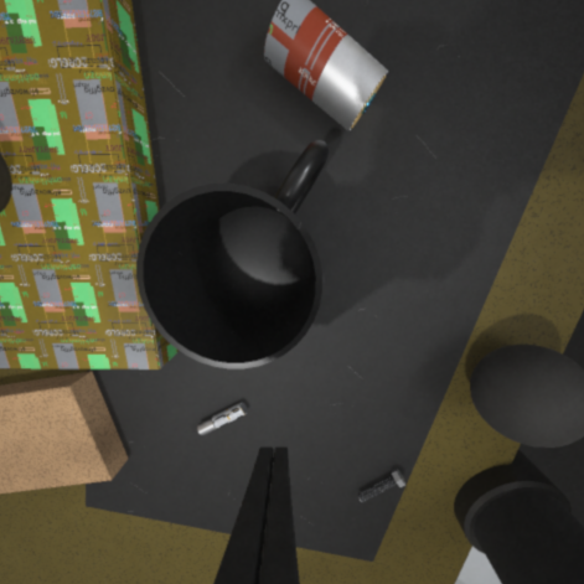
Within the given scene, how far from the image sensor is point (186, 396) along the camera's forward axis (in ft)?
0.760

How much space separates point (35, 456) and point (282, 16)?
1.142 ft

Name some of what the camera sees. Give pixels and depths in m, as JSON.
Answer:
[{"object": "mug", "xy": [233, 269], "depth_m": 0.204}, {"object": "box", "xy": [32, 435], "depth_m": 0.216}, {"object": "book", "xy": [66, 168], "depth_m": 0.168}, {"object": "ball", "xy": [535, 396], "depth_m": 0.158}, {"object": "bolt", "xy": [382, 485], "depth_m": 0.234}, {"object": "battery", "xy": [222, 418], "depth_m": 0.224}]

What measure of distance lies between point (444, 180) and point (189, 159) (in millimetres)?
171

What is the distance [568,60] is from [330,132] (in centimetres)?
14.4

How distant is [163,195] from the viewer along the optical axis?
0.655ft

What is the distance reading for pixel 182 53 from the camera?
0.599ft

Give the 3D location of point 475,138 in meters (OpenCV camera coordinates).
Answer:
(0.118, -0.097, 0.185)

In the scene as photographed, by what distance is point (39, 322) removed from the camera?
189mm

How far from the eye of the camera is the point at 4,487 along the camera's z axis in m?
0.229

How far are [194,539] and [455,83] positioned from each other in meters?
0.439

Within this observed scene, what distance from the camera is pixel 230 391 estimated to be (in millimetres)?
229

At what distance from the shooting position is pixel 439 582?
26.8 cm

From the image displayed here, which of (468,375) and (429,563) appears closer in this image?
(468,375)

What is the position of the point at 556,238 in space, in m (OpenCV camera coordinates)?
(0.184, -0.036, 0.196)

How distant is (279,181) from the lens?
0.195 meters
